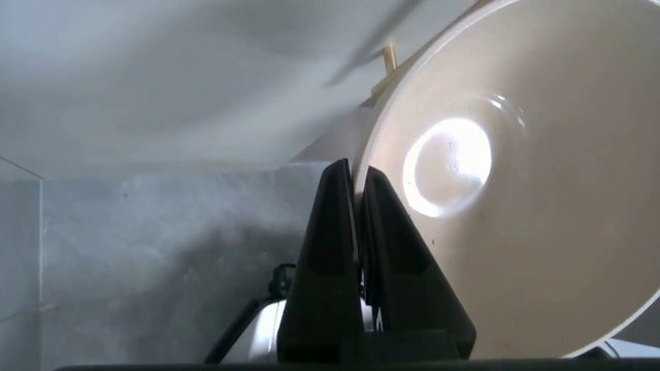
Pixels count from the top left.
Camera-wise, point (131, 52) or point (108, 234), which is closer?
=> point (131, 52)
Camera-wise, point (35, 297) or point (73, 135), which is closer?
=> point (73, 135)
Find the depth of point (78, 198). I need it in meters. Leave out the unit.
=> 0.660
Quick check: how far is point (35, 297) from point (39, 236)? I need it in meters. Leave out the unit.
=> 0.111
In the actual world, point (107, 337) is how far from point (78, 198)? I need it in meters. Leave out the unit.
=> 0.280
